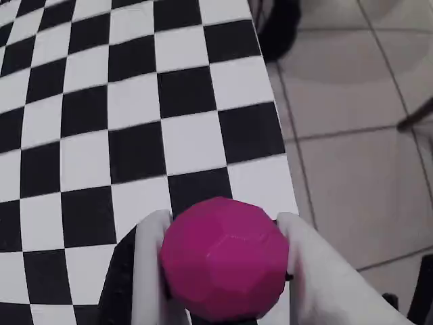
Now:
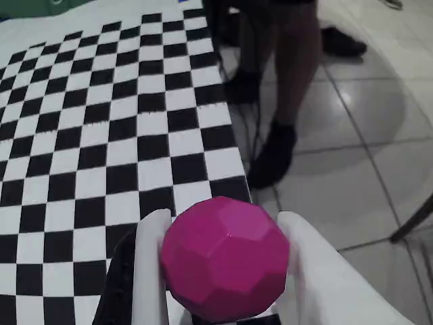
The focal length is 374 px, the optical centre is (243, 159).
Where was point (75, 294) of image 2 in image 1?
[20, 197]
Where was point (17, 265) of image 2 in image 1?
out of view
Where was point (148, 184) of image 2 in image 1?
[121, 36]
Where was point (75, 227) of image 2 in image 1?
[26, 104]
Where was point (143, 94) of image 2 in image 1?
out of view
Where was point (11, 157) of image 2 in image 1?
out of view
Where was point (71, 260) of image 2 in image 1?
[18, 149]
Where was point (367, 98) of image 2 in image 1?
out of view
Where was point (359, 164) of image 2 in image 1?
[366, 47]
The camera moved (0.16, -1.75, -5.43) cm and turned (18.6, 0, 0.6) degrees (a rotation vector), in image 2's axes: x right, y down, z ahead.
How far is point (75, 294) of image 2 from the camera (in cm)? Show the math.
Match in image 1: (20, 197)
Lens distortion: too large to triangulate
Estimated depth ~ 16.0 cm
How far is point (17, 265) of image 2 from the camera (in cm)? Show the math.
Match in image 1: out of view, so can't triangulate
Estimated depth ~ 16.5 cm
